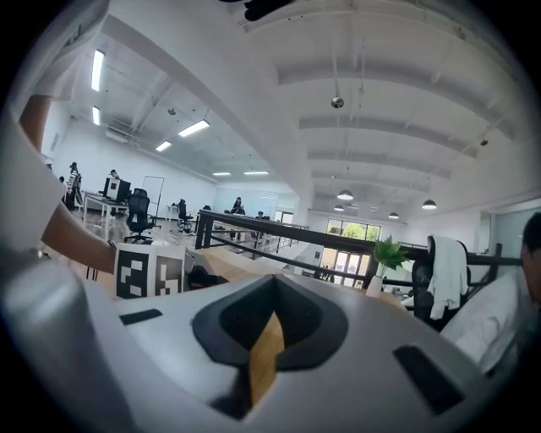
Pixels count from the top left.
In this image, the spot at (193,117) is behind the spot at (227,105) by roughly 1.67m.
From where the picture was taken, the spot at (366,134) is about 2.51m away.
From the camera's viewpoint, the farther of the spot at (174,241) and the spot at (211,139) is the spot at (211,139).
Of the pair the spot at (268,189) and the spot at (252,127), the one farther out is the spot at (268,189).
